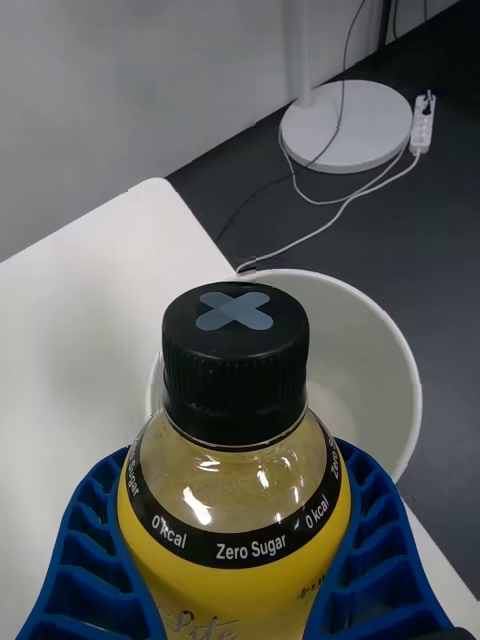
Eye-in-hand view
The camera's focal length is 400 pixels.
Compare the point at [191, 163] with the point at [102, 312]: which one is closer to the camera?
(1) the point at [102, 312] (2) the point at [191, 163]
-> (1)
How far apart, point to point, are the point at [439, 101] and the point at [102, 312]?
(1) 1880 millimetres (2) 4117 millimetres (3) 9014 millimetres
-> (1)
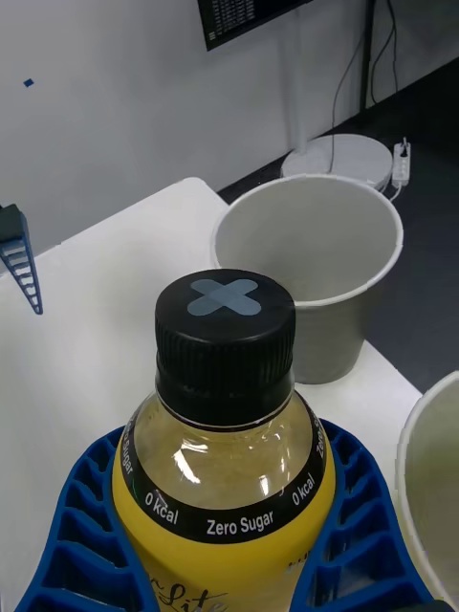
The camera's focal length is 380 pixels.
Compare the point at [30, 309] with the point at [272, 251]: which one is closer to the camera?
(1) the point at [272, 251] (2) the point at [30, 309]
-> (1)
How far apart, point to point, are the point at [272, 251] and the point at [273, 228]?
(1) 20 millimetres (2) 77 millimetres (3) 39 millimetres (4) 10 millimetres
-> (3)
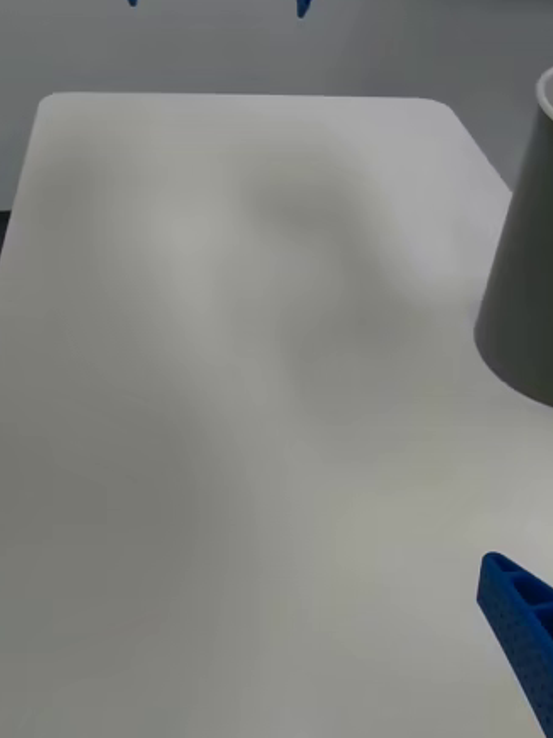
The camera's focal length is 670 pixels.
Compare the point at [182, 90] with the point at [331, 245]: which one is closer to the camera?
(1) the point at [182, 90] (2) the point at [331, 245]
-> (2)
How far apart, point to point, are the point at [217, 297] and the point at [331, 245]?
(1) 158 millimetres (2) 321 millimetres (3) 653 millimetres (4) 1330 millimetres
-> (1)
